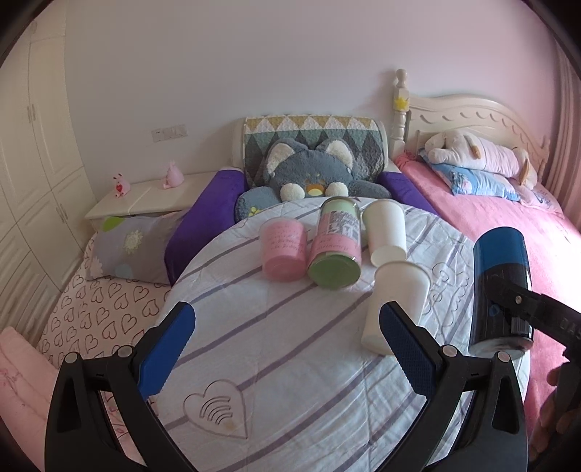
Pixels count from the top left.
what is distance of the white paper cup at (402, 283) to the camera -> 20.5 cm.
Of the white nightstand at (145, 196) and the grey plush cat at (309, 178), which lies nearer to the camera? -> The grey plush cat.
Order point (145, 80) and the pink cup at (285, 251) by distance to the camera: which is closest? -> The pink cup at (285, 251).
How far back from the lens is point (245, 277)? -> 30.1 cm.
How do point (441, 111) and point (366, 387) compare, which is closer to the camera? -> Point (366, 387).
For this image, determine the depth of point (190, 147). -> 116.1 cm.
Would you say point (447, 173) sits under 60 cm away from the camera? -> No.
